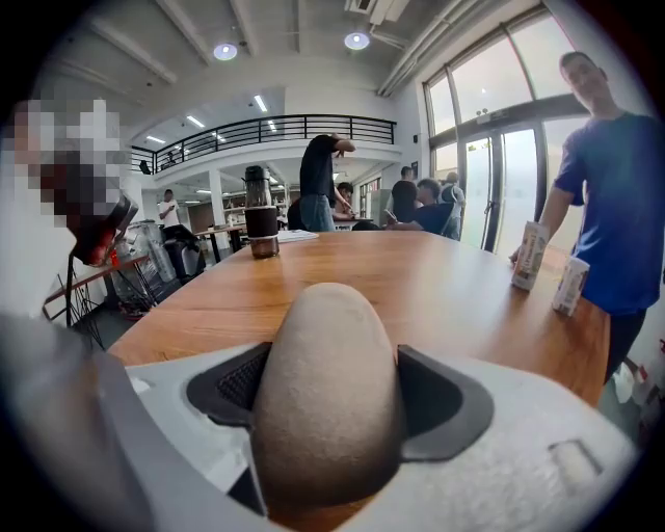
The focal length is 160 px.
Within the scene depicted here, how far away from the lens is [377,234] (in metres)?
0.80

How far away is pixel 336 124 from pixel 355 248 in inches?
182.07

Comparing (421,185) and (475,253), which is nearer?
(475,253)

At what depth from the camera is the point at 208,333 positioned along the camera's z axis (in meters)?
0.15

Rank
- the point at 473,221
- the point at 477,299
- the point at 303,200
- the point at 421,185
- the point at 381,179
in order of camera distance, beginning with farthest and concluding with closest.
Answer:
the point at 381,179
the point at 473,221
the point at 421,185
the point at 303,200
the point at 477,299

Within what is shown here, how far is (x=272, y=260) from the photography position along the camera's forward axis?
408mm

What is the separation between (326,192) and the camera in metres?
1.14

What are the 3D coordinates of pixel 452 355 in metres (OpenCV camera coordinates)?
(0.123, 0.094, 0.125)

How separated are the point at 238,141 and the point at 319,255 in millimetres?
4903

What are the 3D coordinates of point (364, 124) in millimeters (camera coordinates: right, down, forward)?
(827, -3806, 3360)

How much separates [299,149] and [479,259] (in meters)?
4.32

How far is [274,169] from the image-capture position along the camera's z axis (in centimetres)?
409.7

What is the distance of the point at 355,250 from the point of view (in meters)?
0.48

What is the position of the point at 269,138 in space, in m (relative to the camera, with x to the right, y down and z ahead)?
(-1.664, -3.278, 3.260)

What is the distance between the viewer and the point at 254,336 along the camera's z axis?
0.15m

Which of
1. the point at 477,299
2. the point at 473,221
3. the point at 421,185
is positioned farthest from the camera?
the point at 473,221

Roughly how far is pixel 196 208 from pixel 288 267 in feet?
22.18

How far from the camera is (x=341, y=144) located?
41.76 inches

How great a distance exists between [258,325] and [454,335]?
0.735 feet

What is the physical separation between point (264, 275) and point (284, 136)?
15.175ft

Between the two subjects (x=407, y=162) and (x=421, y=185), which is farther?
(x=407, y=162)

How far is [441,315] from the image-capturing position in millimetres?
175
